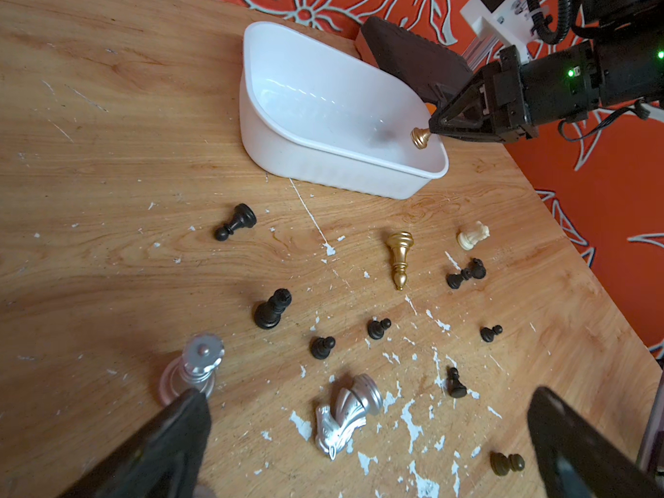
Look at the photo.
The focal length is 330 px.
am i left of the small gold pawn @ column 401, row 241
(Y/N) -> Y
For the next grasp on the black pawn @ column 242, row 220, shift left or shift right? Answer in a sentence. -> Compared with the jaws, the black pawn @ column 242, row 220 is off to the left.
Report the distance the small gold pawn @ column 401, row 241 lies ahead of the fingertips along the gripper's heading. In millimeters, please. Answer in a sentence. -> Moving straight along its axis, the tool tip reaches the level of the small gold pawn @ column 401, row 241 after 236 millimeters.
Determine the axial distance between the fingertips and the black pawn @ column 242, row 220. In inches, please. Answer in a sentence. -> Looking down the gripper's axis, the fingertips are behind the black pawn @ column 242, row 220 by 7.0 inches.
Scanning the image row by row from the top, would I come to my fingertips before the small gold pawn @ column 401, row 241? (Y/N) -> N.
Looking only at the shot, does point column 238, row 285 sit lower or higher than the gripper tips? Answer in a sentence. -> In the shot, point column 238, row 285 appears higher than the gripper tips.
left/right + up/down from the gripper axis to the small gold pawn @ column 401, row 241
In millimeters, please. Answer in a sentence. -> In the gripper's frame, pointing the fingers straight at the small gold pawn @ column 401, row 241 calls for a shift of 37 millimeters right and 88 millimeters down.
